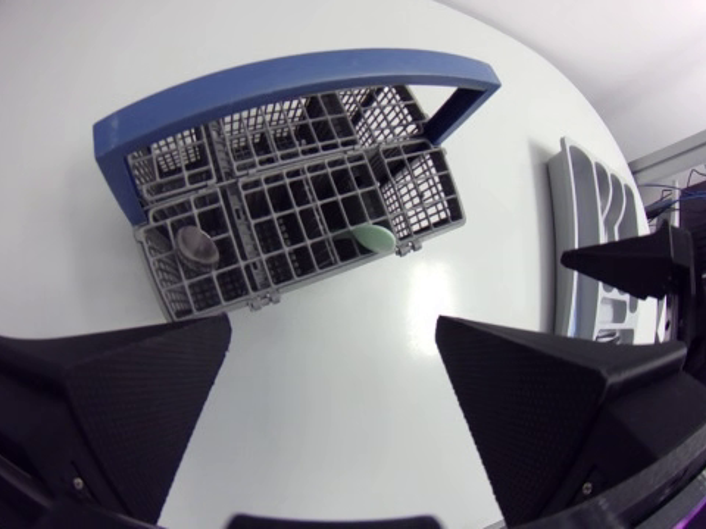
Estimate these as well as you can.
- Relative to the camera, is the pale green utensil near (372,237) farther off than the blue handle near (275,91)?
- Yes
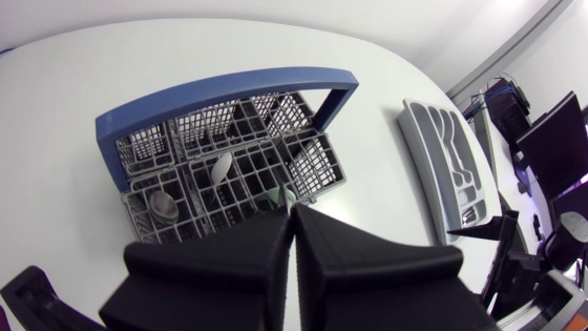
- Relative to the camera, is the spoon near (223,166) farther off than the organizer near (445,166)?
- No
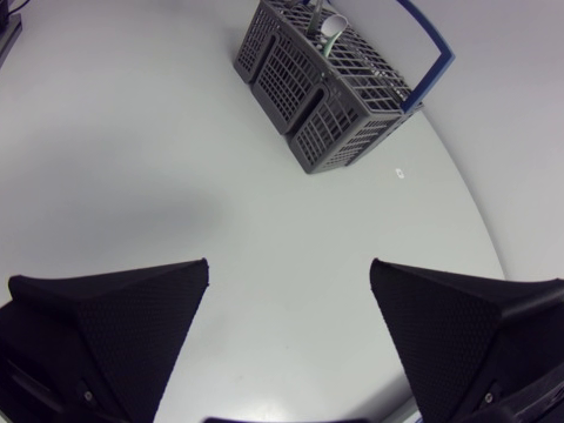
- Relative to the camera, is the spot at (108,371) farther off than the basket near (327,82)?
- No
